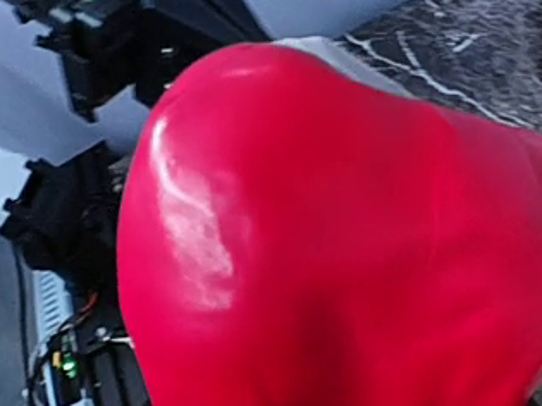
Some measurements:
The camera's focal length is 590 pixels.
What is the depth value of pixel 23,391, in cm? 57.1 centimeters
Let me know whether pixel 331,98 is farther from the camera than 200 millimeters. No
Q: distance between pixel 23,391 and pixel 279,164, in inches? 23.9 inches
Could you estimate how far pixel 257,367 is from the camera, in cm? 7.0 centimeters
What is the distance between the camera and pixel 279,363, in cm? 7.0 centimeters
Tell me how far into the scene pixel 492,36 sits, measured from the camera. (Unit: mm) 631 millimeters
